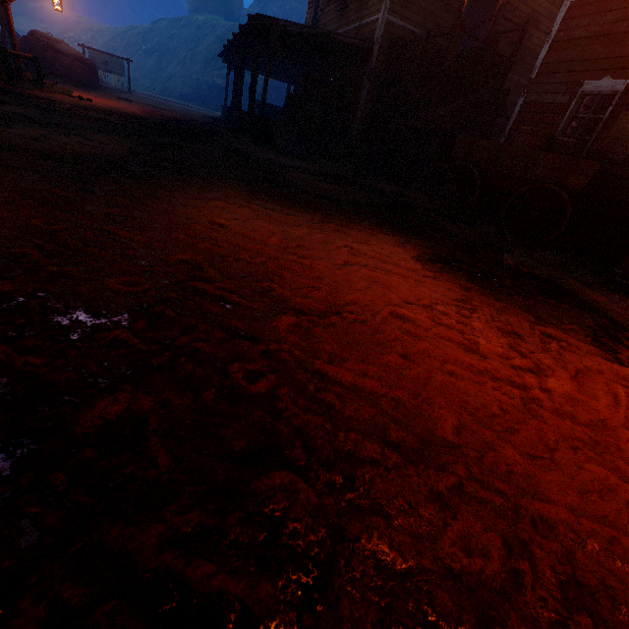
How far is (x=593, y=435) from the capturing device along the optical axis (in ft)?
5.30

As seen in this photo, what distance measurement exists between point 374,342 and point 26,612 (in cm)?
163

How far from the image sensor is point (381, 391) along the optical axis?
4.96 ft

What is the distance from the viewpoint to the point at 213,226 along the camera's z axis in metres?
2.94

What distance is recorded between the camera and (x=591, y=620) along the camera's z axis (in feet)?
2.87

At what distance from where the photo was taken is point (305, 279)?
7.97ft

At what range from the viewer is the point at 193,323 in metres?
1.62

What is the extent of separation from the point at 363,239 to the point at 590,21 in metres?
8.72

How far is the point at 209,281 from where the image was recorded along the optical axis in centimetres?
207

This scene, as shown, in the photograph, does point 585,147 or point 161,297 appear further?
point 585,147

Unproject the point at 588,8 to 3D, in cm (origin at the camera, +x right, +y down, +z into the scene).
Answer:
(626, -700, 720)

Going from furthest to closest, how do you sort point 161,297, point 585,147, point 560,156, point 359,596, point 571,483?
point 585,147
point 560,156
point 161,297
point 571,483
point 359,596

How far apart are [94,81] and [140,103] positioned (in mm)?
4110

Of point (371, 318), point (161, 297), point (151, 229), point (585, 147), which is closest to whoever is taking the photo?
point (161, 297)

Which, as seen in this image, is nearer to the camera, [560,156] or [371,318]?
[371,318]

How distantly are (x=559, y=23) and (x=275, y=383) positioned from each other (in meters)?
11.6

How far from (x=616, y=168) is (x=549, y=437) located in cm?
824

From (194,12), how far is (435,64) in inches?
3408

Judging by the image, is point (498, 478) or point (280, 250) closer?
point (498, 478)

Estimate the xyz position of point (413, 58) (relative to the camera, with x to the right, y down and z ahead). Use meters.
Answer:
(3.85, -9.99, 12.27)

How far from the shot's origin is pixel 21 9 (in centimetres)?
7719

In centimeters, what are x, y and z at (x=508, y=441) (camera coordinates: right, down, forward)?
(88, 58, 143)

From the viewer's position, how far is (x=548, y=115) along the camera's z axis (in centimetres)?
792
